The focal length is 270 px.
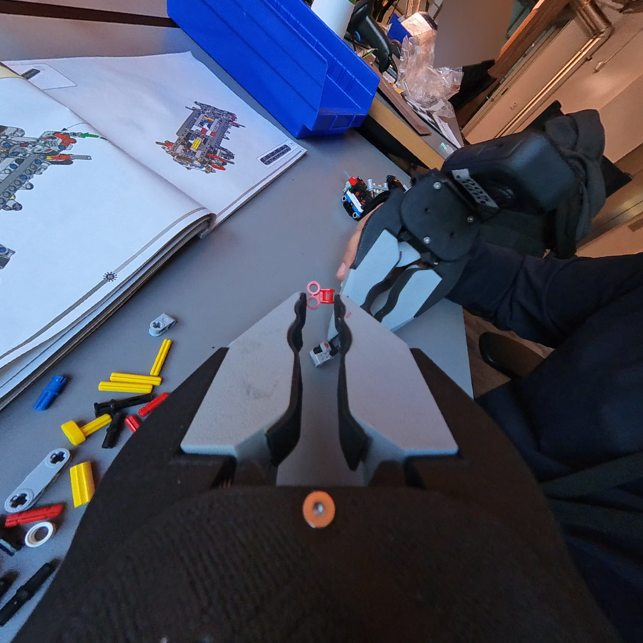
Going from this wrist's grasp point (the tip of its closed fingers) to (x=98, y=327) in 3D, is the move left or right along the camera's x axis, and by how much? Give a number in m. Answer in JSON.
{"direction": "left", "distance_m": 0.127}

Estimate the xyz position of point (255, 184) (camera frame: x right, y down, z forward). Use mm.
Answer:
(-72, -150, 295)

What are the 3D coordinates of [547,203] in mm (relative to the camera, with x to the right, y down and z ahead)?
(122, -64, 145)

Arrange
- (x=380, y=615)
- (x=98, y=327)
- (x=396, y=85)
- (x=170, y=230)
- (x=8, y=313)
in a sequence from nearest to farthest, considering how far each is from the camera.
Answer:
(x=380, y=615)
(x=8, y=313)
(x=98, y=327)
(x=170, y=230)
(x=396, y=85)

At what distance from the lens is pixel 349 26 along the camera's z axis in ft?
2.249

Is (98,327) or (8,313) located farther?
(98,327)

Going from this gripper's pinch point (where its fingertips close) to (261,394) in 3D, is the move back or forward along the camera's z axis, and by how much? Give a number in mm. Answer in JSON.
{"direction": "back", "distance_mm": 75}

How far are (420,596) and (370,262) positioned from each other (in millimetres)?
201

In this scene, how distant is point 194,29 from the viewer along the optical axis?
1.296 ft

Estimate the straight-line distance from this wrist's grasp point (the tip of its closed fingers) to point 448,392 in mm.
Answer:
90

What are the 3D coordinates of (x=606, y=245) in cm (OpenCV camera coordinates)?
(506.9, -134.4, 480.1)

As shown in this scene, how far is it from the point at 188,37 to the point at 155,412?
1.901 feet

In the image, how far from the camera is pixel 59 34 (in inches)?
10.27

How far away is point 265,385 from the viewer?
80mm

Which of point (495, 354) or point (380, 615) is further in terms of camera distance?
point (495, 354)

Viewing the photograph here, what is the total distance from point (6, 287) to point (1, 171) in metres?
0.077

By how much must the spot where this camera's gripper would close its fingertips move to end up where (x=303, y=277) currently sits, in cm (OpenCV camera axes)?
(-1.8, -2.9, 11.3)

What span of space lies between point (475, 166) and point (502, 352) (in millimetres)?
402

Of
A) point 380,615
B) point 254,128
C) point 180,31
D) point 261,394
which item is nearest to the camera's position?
point 380,615

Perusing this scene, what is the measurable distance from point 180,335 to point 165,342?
0.012 m

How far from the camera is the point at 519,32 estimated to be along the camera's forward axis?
255.5cm

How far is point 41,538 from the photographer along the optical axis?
0.106 metres

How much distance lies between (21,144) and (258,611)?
0.851 feet

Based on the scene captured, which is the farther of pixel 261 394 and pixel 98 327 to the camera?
pixel 98 327

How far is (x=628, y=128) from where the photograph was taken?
4078 millimetres

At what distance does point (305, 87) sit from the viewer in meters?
0.365

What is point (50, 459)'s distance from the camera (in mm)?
115
